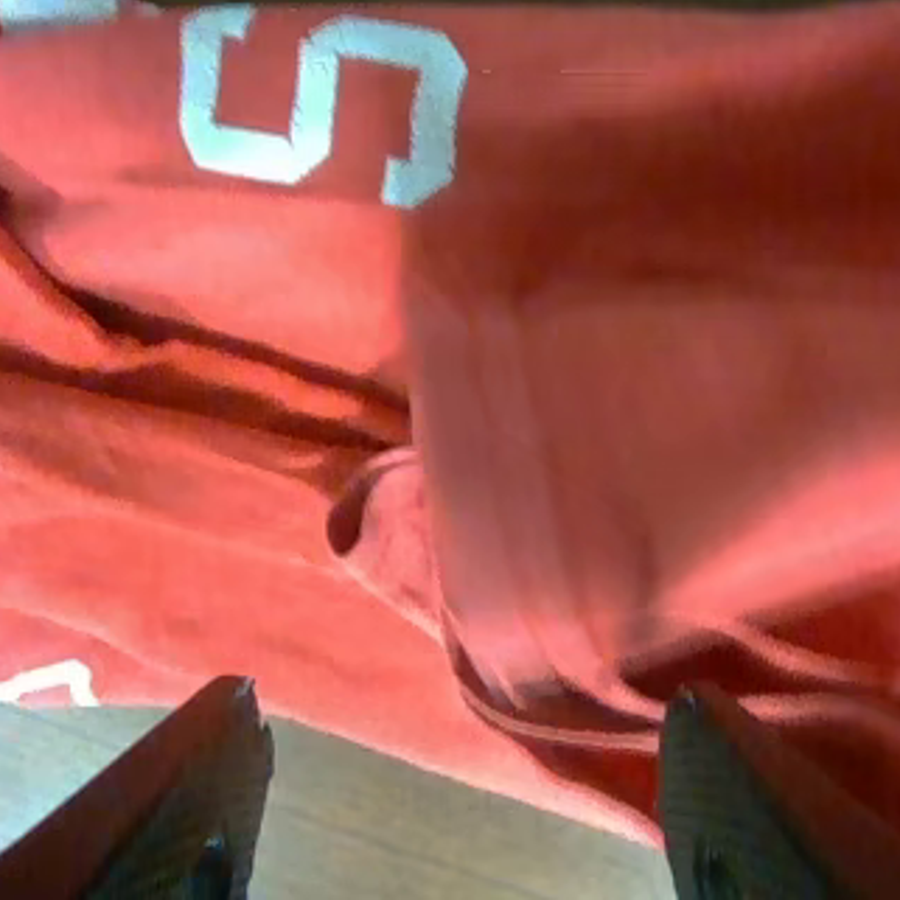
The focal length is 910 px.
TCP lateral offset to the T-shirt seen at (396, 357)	Left: 12 millimeters.
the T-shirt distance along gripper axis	80 millimeters.
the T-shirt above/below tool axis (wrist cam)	Up: 9 millimeters.
